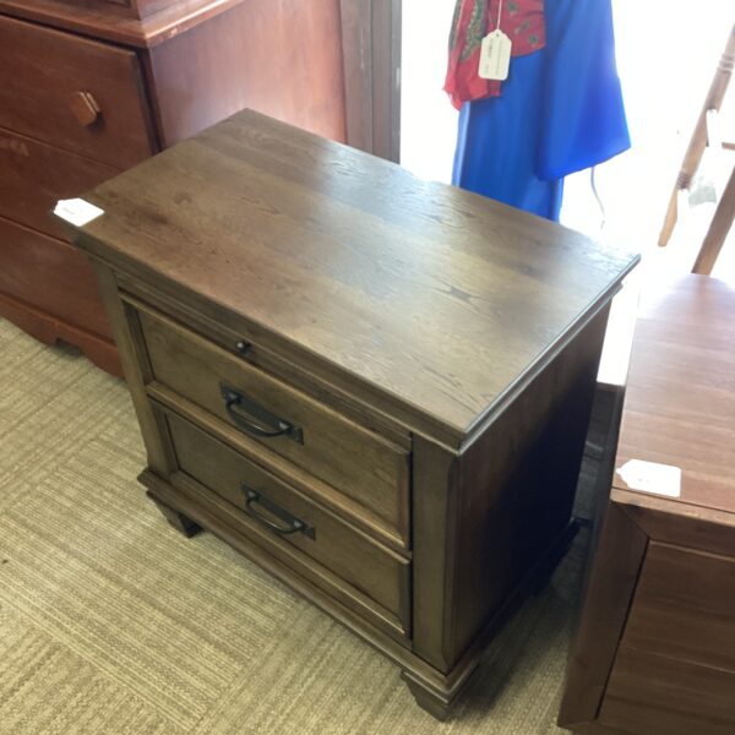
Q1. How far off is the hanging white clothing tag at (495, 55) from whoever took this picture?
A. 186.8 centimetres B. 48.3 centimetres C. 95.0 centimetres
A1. A. 186.8 centimetres

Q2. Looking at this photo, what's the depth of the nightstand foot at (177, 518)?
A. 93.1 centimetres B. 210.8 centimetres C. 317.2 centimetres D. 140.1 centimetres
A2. B. 210.8 centimetres

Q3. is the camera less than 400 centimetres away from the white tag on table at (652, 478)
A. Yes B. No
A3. A. Yes

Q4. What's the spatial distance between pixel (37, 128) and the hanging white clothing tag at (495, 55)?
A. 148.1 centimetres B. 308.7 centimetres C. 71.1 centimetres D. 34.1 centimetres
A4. C. 71.1 centimetres

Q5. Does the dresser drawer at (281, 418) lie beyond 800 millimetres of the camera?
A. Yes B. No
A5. A. Yes

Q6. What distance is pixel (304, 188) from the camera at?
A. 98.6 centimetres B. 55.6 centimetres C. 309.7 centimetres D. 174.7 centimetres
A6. D. 174.7 centimetres

